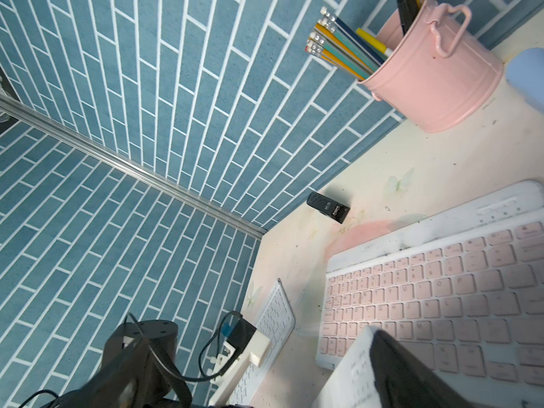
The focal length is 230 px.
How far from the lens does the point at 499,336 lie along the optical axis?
0.553 feet

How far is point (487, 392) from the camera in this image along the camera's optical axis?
0.162 meters

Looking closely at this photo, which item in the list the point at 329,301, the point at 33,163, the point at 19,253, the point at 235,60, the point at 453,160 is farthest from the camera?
the point at 33,163

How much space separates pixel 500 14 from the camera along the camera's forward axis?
29.1 centimetres

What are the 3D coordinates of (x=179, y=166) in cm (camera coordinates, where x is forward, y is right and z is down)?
(67.9, -28.2, -10.4)

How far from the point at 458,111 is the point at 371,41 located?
0.409ft

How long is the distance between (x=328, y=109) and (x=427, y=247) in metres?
0.282

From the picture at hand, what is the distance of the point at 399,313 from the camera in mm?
238

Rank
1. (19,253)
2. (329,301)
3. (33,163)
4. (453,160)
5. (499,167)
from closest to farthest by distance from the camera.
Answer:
(499,167) < (453,160) < (329,301) < (19,253) < (33,163)

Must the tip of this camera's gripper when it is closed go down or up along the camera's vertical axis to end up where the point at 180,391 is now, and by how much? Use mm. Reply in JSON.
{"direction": "down", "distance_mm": 112}

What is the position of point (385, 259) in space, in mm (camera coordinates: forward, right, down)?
(284, 135, 63)

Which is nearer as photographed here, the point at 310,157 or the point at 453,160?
the point at 453,160

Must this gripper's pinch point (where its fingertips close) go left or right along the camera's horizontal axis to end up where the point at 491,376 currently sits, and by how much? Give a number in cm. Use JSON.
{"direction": "right", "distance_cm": 15.5}

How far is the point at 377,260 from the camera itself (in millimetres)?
295

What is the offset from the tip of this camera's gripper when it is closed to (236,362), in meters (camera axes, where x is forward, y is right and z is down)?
(0.142, -0.031, 0.103)

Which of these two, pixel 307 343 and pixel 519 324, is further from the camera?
pixel 307 343

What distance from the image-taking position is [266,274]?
61.1 centimetres

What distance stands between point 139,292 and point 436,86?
733 millimetres

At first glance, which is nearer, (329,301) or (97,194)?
(329,301)

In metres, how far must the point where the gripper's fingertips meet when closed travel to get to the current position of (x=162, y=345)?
0.174

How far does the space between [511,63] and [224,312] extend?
2.387 feet

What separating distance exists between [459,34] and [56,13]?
639mm

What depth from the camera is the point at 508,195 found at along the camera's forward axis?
20.7 centimetres

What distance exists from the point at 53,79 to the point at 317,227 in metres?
0.719

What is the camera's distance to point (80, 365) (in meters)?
0.491

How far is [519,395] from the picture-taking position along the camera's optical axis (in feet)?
0.493

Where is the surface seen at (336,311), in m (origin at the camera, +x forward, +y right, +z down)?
(0.315, 0.087, 0.137)
